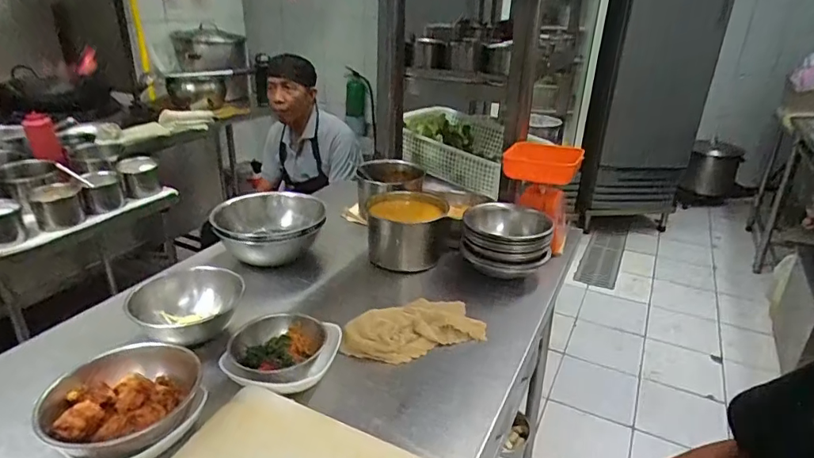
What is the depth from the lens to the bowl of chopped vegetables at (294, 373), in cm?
72.4
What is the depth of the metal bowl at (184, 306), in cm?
80.3
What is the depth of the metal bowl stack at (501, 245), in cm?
100.4
